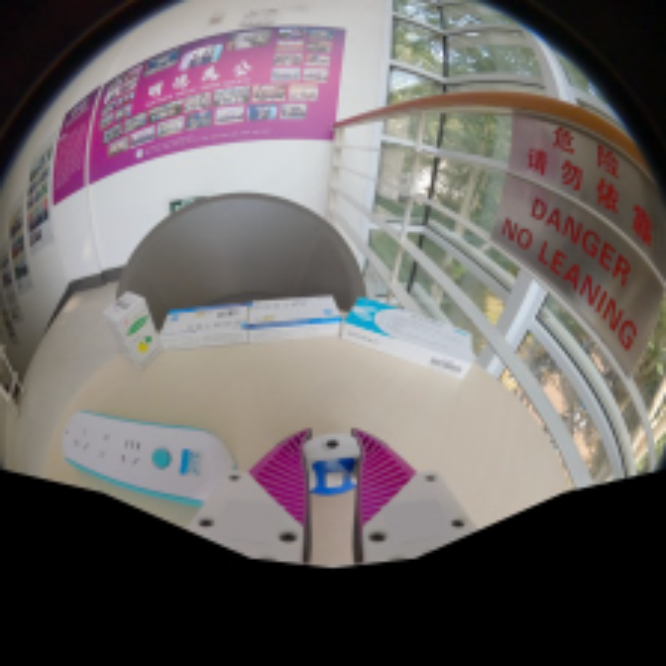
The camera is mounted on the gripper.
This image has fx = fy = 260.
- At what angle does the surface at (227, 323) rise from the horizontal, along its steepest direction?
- 4°
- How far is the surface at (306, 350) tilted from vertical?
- 90°
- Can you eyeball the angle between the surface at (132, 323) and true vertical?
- 3°
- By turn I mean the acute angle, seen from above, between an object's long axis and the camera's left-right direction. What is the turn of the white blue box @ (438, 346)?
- 23°
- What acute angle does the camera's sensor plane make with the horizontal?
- 50°
